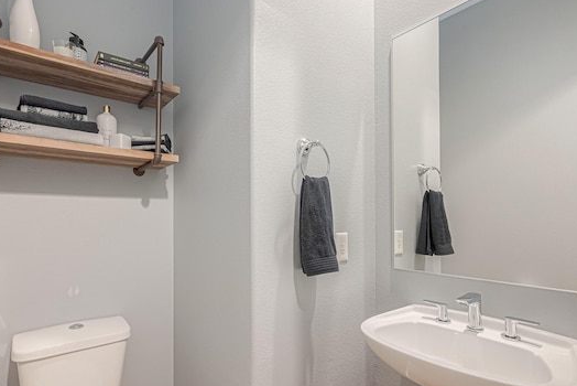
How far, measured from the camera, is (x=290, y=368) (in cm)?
118

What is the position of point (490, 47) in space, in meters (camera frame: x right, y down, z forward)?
(0.73, -0.52, 1.22)

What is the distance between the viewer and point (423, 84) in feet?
4.57

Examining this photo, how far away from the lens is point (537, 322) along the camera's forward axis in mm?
1040

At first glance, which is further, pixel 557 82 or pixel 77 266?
pixel 77 266

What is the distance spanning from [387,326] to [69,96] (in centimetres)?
162

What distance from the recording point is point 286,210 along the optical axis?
120cm

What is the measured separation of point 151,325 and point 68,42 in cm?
132

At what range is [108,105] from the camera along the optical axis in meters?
1.49

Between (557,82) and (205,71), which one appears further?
(205,71)

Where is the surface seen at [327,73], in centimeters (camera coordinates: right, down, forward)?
(16, -49, 135)

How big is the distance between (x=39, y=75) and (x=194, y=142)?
25.3 inches

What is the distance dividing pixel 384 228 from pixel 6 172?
1.61 meters

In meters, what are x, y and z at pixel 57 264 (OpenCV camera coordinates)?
(-1.00, 0.31, 1.33)

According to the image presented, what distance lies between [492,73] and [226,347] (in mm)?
1407

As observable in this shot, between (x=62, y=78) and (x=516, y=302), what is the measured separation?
188 cm

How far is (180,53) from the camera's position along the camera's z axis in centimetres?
165

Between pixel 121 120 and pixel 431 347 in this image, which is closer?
pixel 431 347

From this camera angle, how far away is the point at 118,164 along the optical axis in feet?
4.82

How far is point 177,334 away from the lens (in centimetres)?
159

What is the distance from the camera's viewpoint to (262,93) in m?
1.13
